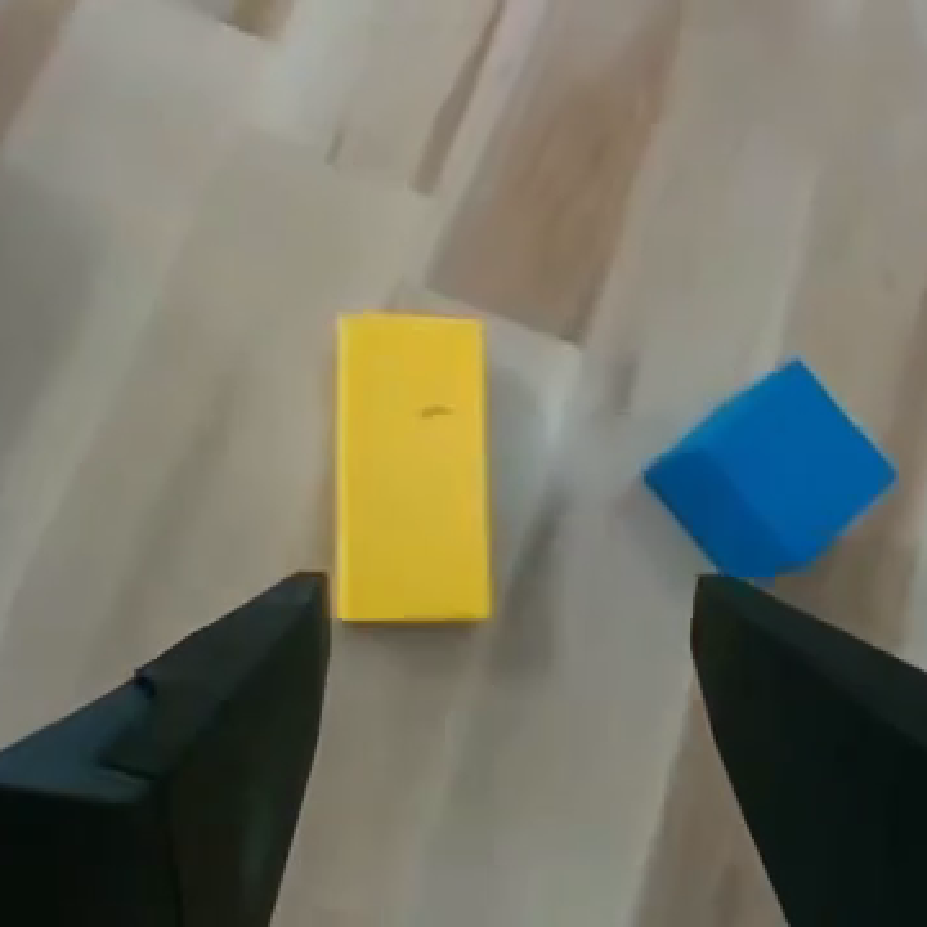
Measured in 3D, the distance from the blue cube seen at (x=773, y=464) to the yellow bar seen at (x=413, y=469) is 6.9 centimetres.
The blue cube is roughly 3.9 centimetres across.
